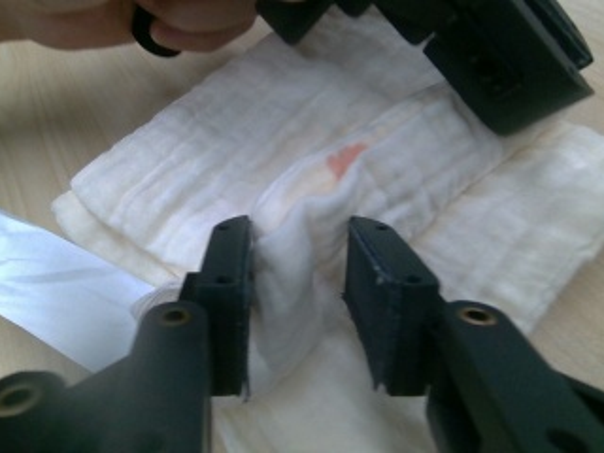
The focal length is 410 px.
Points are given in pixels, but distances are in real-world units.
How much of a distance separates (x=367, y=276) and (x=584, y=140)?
9.8 cm

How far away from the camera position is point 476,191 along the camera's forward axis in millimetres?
119

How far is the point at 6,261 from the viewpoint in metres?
0.146

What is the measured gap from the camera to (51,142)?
0.188 meters

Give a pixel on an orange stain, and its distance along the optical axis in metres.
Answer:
(346, 159), 0.112 metres

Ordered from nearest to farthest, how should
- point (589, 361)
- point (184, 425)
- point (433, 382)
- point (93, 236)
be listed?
point (184, 425) < point (433, 382) < point (589, 361) < point (93, 236)

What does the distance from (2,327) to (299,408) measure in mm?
111

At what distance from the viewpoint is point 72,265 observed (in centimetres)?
13.7

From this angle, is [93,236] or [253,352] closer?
[253,352]

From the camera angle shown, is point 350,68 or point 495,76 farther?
point 350,68

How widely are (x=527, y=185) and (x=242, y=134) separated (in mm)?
90

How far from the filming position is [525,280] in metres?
0.099

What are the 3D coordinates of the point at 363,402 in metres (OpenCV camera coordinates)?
(0.016, 0.047, 0.112)

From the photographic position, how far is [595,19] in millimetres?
176

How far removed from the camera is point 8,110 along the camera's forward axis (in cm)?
20.8

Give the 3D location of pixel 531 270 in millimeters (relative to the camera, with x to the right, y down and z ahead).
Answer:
(53, 10, 100)

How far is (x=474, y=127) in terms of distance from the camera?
0.122m

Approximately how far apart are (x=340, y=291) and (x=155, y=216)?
2.56 inches
